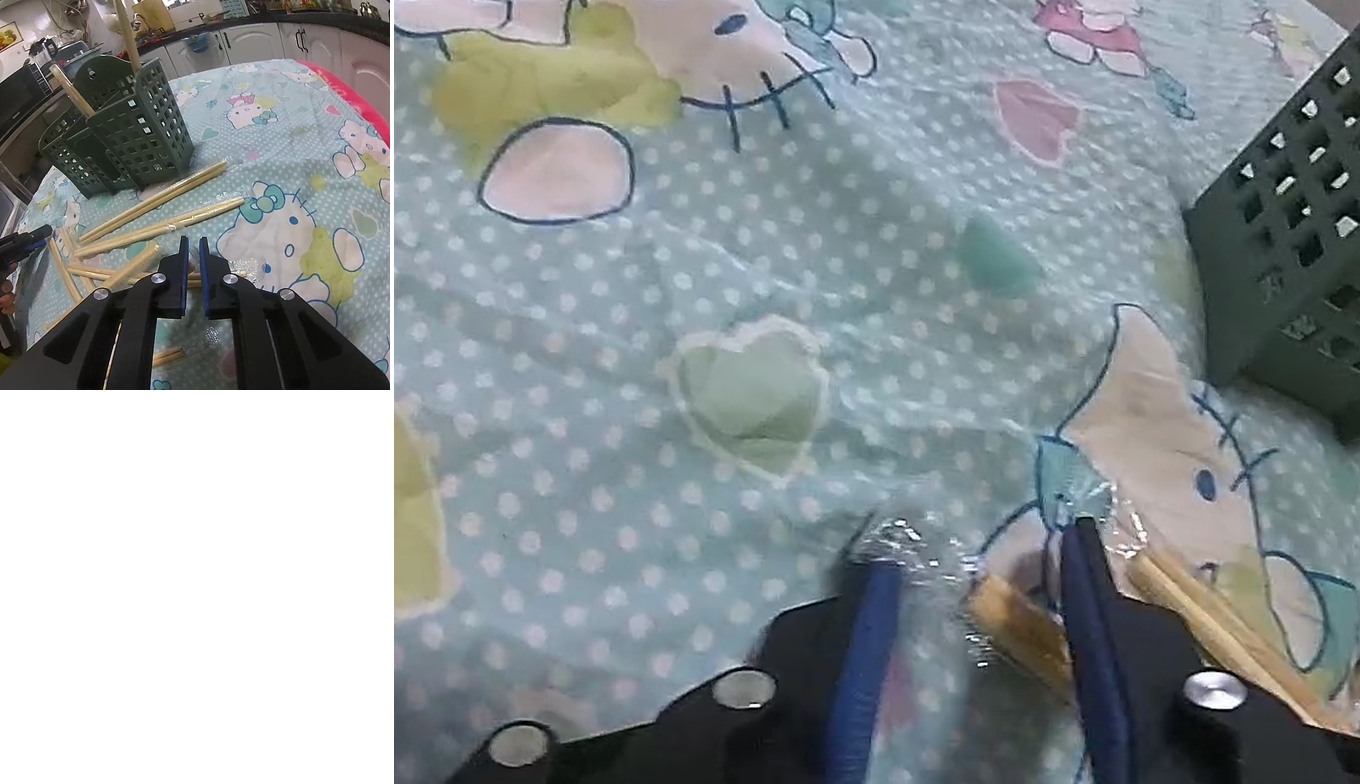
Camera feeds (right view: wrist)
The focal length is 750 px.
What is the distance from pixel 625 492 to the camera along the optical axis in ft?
0.349

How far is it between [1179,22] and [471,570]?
0.336 meters

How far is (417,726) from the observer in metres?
0.078

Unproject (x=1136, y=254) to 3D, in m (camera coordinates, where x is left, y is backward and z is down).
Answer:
(-0.067, -0.184, -0.036)

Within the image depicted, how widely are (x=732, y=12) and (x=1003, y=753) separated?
0.161 meters

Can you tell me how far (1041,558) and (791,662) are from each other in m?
0.059

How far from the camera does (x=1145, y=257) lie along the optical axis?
18.5 cm

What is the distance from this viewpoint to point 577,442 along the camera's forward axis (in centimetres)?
10.7

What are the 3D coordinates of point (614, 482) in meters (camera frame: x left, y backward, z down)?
(0.039, -0.107, 0.013)

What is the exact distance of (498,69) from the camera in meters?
0.131

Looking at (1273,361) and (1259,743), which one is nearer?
(1259,743)

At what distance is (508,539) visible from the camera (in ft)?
0.315

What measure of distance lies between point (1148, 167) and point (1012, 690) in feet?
0.526

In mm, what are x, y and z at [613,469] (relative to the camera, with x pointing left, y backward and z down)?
(40, -107, 11)

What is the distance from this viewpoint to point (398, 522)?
0.295 ft

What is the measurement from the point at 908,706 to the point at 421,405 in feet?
0.284

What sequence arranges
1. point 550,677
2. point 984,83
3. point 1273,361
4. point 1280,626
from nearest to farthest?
point 550,677 < point 1280,626 < point 1273,361 < point 984,83

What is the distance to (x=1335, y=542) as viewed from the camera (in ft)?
0.535

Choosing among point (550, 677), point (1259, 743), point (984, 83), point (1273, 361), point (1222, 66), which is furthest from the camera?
point (1222, 66)

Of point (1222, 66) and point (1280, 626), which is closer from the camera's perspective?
point (1280, 626)

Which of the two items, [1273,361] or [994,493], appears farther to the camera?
[1273,361]

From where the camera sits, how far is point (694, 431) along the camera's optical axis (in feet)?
0.379
